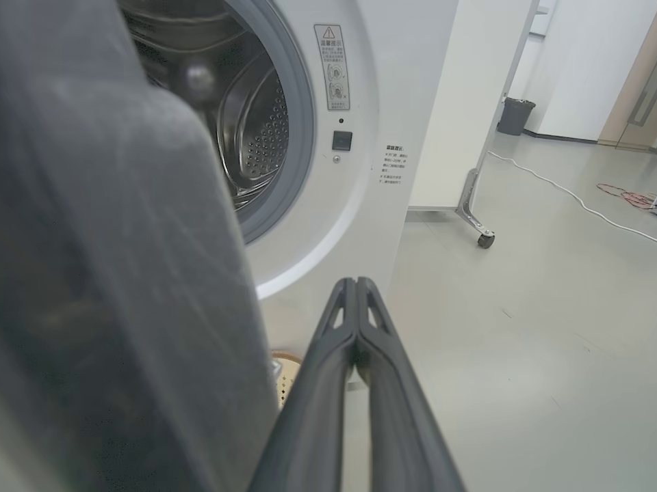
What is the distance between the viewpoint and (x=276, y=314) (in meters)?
0.49

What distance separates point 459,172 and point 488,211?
347 mm

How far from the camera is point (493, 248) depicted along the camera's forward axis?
1154 millimetres

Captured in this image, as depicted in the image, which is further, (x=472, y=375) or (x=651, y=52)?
(x=651, y=52)

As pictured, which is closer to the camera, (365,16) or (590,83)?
(365,16)

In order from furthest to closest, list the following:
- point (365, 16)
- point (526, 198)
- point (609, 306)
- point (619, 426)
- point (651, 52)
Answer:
point (651, 52) → point (526, 198) → point (609, 306) → point (619, 426) → point (365, 16)

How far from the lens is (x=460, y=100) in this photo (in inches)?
40.55

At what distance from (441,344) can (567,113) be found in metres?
3.01

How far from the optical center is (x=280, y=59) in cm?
31.7

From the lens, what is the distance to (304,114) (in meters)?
0.35

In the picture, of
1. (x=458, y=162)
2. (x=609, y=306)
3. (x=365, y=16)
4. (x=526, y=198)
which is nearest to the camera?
(x=365, y=16)

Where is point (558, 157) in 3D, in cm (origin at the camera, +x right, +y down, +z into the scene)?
(172.9, -66.7, 237.0)

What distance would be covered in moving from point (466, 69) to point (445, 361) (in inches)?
33.58

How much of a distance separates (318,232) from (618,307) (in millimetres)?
1031

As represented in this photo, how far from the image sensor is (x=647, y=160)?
103.41 inches

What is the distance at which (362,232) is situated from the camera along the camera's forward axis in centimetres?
43.0

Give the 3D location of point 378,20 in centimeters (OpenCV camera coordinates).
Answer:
(4.6, -20.9, 29.9)

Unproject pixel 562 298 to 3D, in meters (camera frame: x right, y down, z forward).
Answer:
(0.694, 0.159, 0.941)

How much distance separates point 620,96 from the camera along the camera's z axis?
262.3 cm

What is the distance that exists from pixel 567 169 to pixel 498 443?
2197 millimetres

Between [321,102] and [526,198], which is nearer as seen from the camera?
[321,102]

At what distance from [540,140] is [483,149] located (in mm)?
2206

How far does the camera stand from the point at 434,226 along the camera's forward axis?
1.25m
